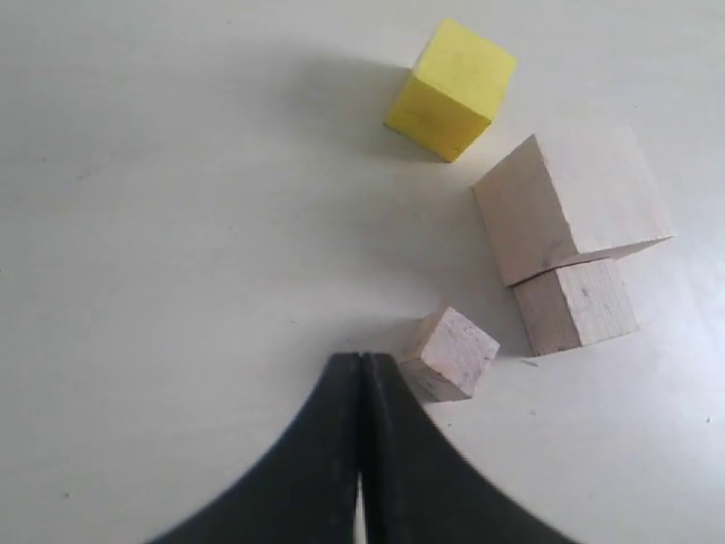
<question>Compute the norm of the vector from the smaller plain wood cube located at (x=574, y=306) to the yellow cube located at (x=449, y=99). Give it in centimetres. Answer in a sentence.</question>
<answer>Measured point to point, the smaller plain wood cube located at (x=574, y=306) and the yellow cube located at (x=449, y=99) are 15.4 centimetres apart.</answer>
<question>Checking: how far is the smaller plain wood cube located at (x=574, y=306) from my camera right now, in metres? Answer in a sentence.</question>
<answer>Relative to the camera, the smaller plain wood cube located at (x=574, y=306) sits at a depth of 0.351 metres.</answer>
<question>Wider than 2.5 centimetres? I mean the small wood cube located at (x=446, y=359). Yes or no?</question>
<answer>Yes</answer>
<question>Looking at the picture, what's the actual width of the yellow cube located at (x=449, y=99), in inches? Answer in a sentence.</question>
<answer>A gripper closing on the yellow cube located at (x=449, y=99) needs an opening of about 2.4 inches.</answer>
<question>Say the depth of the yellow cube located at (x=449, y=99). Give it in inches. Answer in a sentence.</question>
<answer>The distance between the lens and the yellow cube located at (x=449, y=99) is 14.3 inches.</answer>
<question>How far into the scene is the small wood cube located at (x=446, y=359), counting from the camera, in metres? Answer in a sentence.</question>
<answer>The depth of the small wood cube located at (x=446, y=359) is 0.323 metres.</answer>
